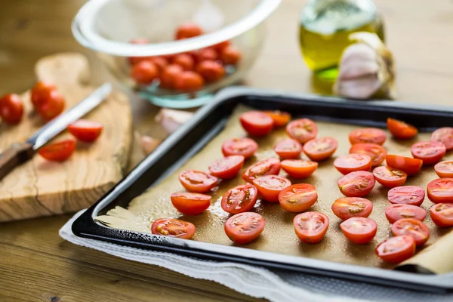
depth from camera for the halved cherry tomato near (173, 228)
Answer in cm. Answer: approximately 71.8 centimeters
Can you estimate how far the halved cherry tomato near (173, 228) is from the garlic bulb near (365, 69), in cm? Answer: approximately 25.5 centimeters
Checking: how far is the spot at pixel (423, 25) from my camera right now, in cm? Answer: approximately 106.9 centimeters
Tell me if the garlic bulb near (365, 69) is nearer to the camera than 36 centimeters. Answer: no
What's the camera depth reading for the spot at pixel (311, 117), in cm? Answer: approximately 86.3 centimeters
